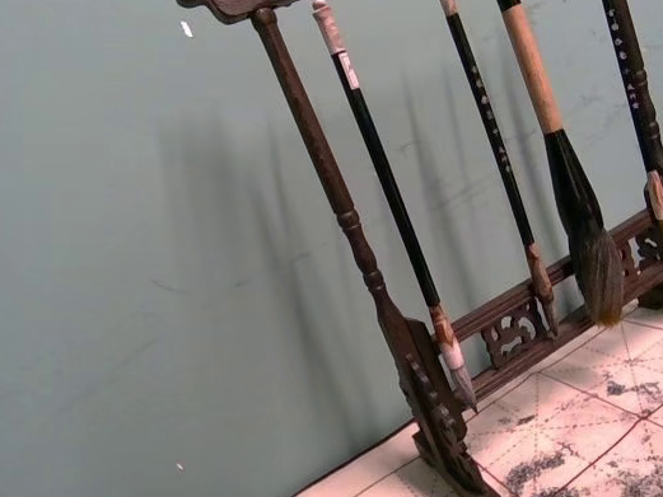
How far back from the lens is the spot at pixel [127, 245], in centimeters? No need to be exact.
approximately 35 centimeters

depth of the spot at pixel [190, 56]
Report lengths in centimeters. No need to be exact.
approximately 34 centimeters

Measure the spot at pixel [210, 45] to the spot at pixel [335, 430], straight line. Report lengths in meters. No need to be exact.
approximately 0.31 meters

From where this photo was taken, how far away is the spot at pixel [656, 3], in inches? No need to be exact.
approximately 18 inches

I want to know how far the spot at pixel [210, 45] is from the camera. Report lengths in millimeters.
approximately 346 millimeters

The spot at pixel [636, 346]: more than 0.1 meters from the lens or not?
yes

